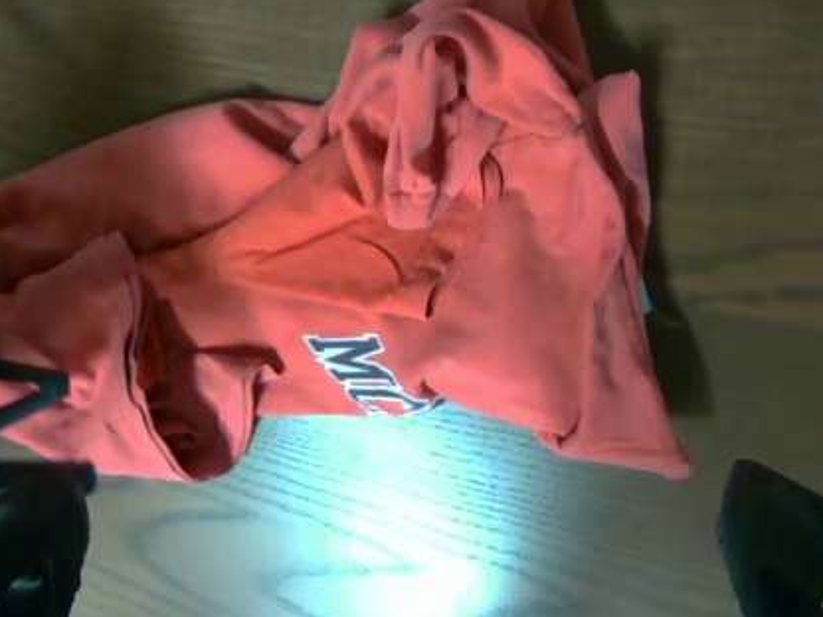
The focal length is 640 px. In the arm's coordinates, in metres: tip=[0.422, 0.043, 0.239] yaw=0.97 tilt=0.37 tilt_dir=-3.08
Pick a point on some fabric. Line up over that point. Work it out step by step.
Fabric: at (353, 256)
Where the gripper would land: (505, 296)
Error right in the picture ~ -0.078 m
Error up in the picture ~ 0.015 m
Picture right, in the arm's axes = (cos(yaw), sin(yaw)) = (cos(0.97), sin(0.97)) = (0.565, 0.825)
Picture up, in the arm's axes = (-sin(yaw), cos(yaw)) = (-0.825, 0.565)
Move = error right * picture right + error up * picture up = -0.078 * (0.565, 0.825) + 0.015 * (-0.825, 0.565) = (-0.056, -0.056) m
Goal = tip + move = (0.422, 0.043) + (-0.056, -0.056) = (0.366, -0.013) m
Distance to move = sqrt((-0.056)**2 + (-0.056)**2) = 0.079 m
Lined up before the move (within 0.02 m)? 0.079 >= 0.02, so no
